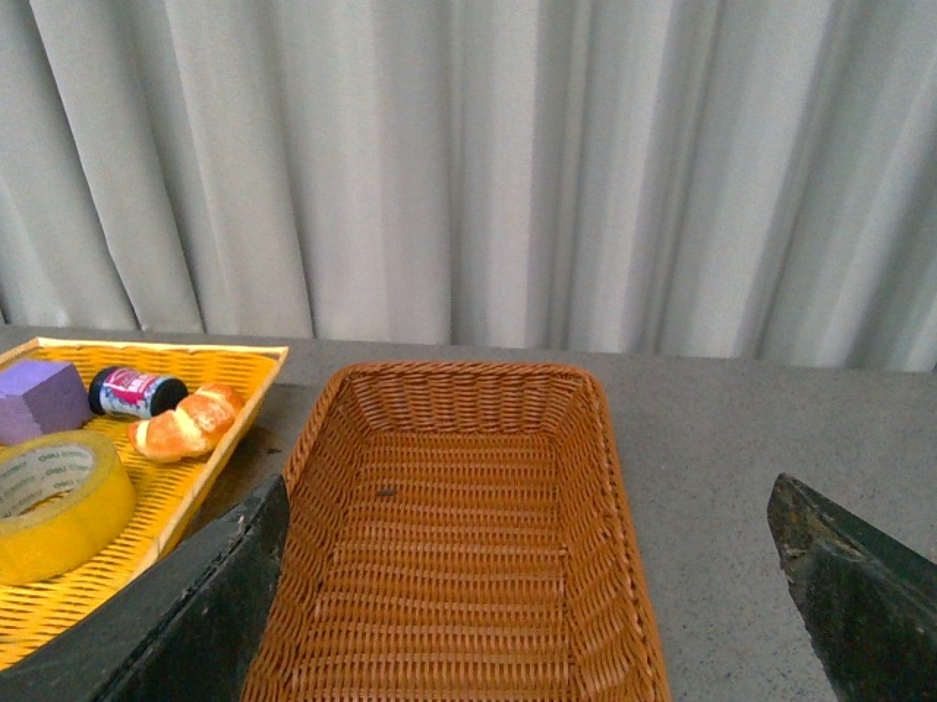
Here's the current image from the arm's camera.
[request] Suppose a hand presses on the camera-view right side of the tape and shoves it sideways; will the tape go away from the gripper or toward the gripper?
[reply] away from the gripper
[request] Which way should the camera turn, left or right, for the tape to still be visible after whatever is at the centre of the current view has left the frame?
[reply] left
